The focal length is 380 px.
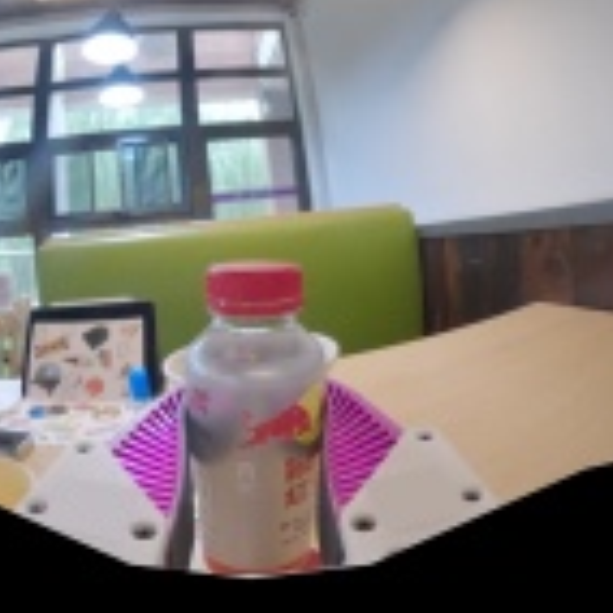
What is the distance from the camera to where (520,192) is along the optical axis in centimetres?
107.2

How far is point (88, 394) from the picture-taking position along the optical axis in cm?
51.3

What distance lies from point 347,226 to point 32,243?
98.69 inches

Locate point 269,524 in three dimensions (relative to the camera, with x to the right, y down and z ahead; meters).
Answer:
(-0.010, 0.080, 0.120)

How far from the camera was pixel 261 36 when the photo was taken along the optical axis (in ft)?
9.186

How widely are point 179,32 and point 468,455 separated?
3.532 meters

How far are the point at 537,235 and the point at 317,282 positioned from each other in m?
0.703

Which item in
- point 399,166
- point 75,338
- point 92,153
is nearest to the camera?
point 75,338

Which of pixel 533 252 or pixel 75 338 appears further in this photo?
pixel 533 252

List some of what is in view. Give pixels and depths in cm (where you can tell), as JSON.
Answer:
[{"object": "small printed card", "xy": [88, 360], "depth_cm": 53.9}, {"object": "white wall", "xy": [546, 15]}]

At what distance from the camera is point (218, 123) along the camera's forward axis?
9.135 ft

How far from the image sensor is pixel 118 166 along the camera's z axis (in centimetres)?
254.5

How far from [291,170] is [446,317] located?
7.534 ft

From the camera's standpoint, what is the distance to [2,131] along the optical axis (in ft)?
6.654

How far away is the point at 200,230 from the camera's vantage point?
1123mm

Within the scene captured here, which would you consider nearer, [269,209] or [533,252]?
[533,252]

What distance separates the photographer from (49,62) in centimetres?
207.7

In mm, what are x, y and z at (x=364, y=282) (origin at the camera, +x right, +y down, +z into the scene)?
(199, -76, 1277)
